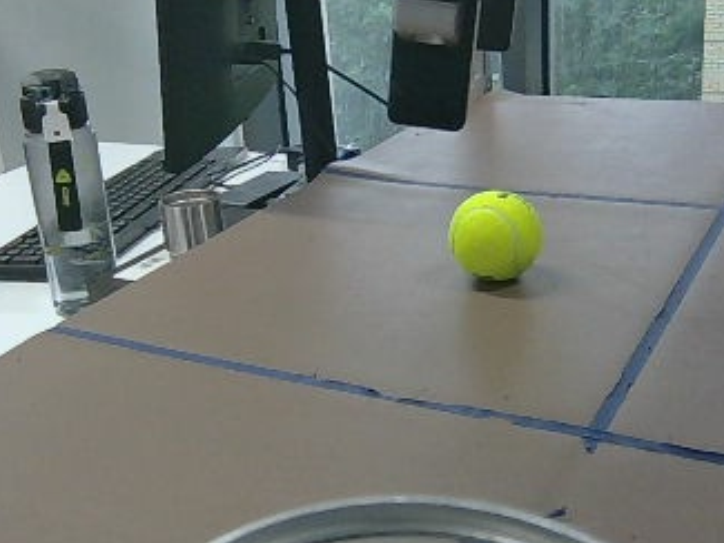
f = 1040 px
3D dist the surface at (671,285) to the surface at (56,319): 596 mm
3D dist the surface at (471,455) to the surface at (1,386): 318 mm
3D dist the surface at (591,501) to the surface at (290,25): 818 mm
camera range to the surface at (56,319): 1026 mm
depth reading for the surface at (290,25): 1194 mm
the surface at (471,455) range from camera: 554 mm
closest between the surface at (591,501) and the surface at (671,285): The surface at (591,501)
